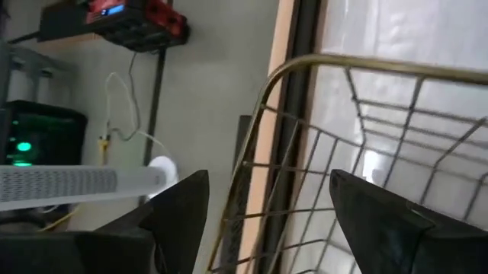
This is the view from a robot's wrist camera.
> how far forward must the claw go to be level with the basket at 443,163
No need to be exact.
approx. 6 centimeters
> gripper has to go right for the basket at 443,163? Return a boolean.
true
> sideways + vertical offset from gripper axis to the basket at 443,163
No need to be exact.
right by 13 centimeters; down by 2 centimeters
